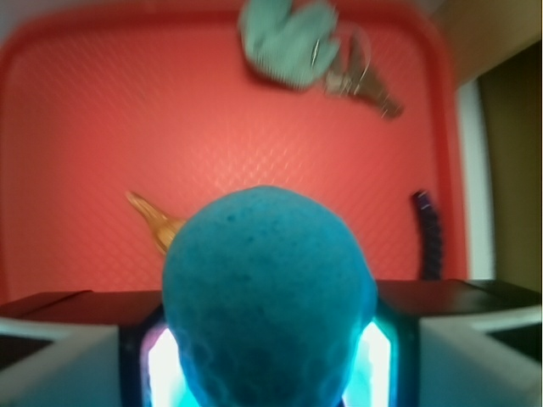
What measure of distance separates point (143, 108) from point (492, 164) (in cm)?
32.0

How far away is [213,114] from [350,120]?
0.387 feet

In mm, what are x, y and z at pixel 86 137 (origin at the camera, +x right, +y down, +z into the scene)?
(-142, -58, 226)

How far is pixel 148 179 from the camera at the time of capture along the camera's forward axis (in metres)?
0.229

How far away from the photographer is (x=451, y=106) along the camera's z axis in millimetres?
233

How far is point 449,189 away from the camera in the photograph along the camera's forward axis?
0.236 meters

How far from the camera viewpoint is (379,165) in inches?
9.51

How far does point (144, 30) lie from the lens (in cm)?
23.0

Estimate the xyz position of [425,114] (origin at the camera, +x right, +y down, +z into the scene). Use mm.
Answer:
(152, -85, 245)

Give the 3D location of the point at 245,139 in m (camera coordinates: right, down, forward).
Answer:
(-0.010, -0.057, 0.234)

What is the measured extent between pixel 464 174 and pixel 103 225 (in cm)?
31.0

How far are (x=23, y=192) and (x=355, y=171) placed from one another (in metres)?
0.284

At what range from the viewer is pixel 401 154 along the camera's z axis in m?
0.243

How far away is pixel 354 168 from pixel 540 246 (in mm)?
174

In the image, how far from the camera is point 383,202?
241 millimetres

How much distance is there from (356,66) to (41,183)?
0.286 m

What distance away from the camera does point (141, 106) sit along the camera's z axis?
0.229 metres

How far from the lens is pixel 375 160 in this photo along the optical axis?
241mm
